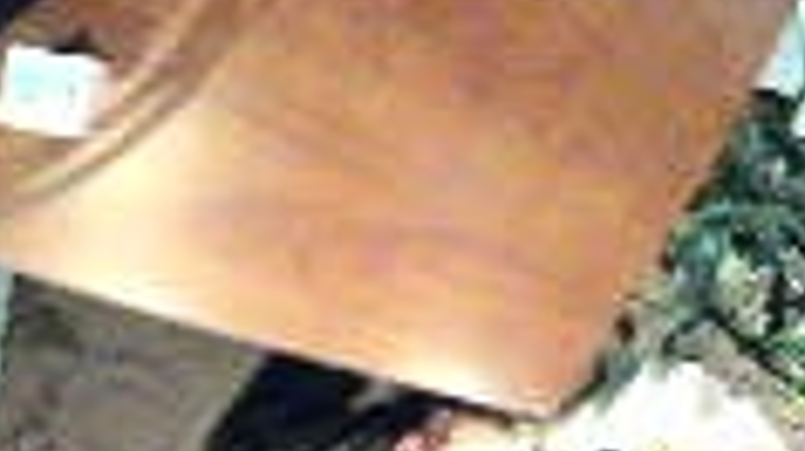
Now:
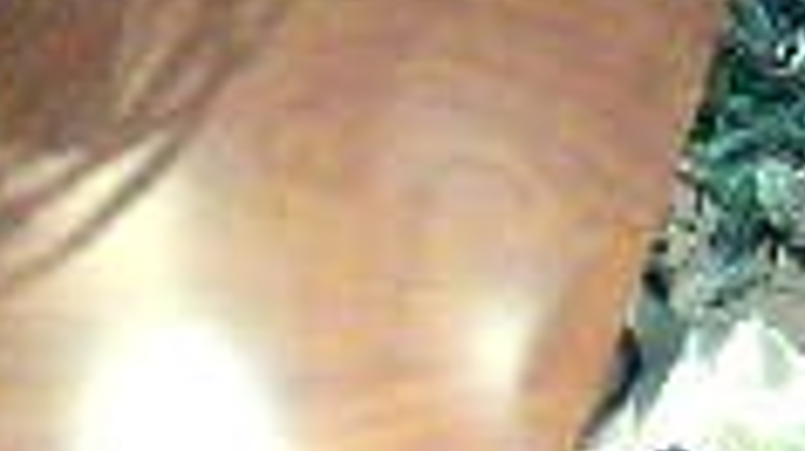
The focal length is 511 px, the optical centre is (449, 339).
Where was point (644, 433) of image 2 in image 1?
[596, 431]
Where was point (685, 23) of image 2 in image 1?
[715, 115]
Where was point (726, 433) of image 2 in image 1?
[661, 449]
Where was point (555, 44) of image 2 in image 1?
[650, 100]
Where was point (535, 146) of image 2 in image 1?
[623, 152]
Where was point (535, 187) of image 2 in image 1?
[615, 176]
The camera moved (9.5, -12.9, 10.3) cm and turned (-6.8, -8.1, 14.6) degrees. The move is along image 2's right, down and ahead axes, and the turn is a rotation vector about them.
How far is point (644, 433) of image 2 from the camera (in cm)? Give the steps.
Match in image 1: (596, 431)
Lens distortion: too large to triangulate
Estimated depth ~ 52.2 cm
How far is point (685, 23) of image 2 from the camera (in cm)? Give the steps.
Match in image 1: (715, 115)
Lens distortion: too large to triangulate
Estimated depth ~ 22.4 cm
